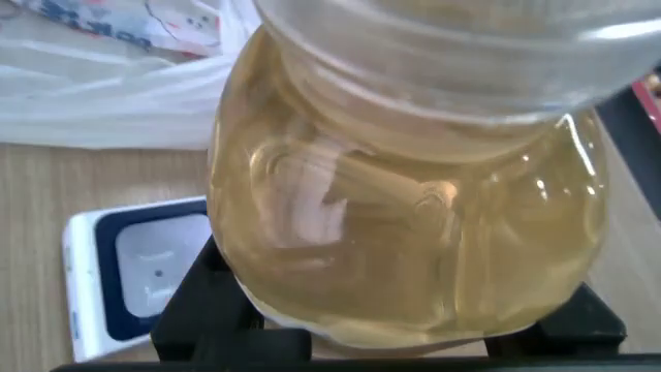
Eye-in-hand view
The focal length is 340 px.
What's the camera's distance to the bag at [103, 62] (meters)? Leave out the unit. 0.288
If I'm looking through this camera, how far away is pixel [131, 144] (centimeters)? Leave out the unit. 29.0
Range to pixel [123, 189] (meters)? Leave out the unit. 0.275
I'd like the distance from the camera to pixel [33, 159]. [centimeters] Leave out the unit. 24.5
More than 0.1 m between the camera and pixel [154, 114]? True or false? True.
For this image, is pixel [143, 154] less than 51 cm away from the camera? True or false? True.
